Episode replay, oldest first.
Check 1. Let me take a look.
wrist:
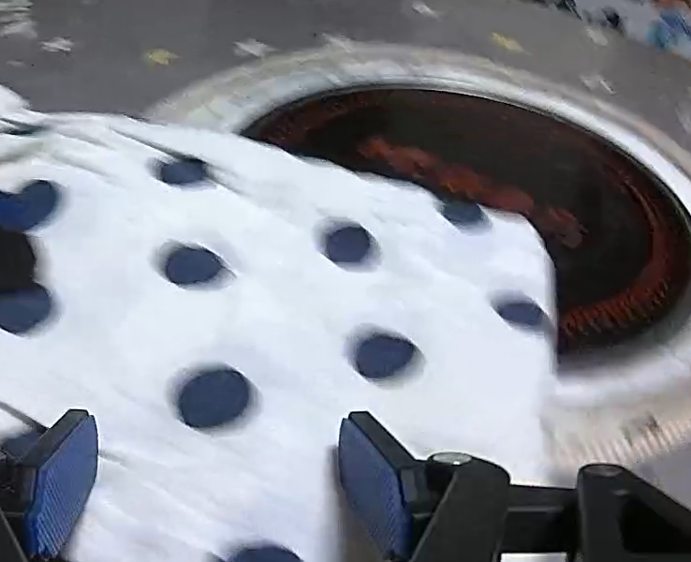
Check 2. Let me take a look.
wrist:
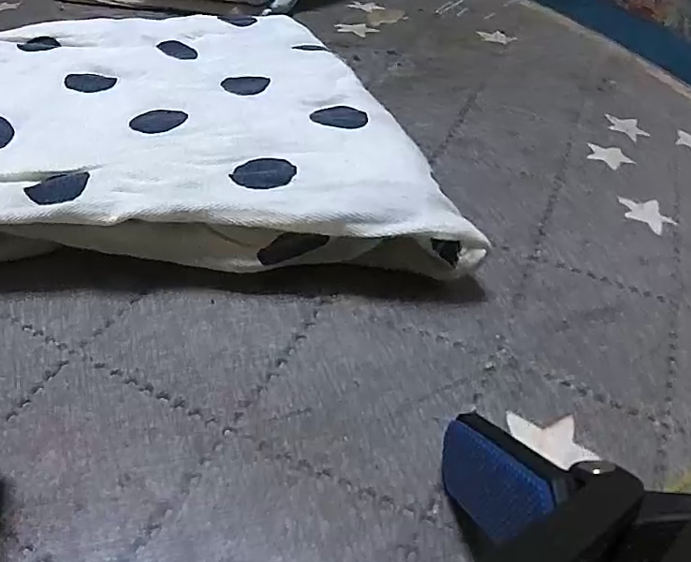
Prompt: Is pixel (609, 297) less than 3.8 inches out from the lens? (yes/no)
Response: No.

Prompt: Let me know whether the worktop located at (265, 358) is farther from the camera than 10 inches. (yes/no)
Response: No.

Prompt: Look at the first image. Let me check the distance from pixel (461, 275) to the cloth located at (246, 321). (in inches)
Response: The distance is about 3.0 inches.

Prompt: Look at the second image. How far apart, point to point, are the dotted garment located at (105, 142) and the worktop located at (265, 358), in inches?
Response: 3.6 inches

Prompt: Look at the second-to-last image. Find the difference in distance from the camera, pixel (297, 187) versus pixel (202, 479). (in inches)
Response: Something like 3.6 inches.

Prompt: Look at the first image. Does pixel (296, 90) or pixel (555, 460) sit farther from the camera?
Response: I'd go with pixel (296, 90).

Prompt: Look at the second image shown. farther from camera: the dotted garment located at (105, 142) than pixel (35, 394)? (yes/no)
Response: Yes.

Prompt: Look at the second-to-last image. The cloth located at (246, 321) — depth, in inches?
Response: The depth is 7.6 inches.

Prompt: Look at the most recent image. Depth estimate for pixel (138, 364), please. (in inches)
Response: It's about 6.9 inches away.

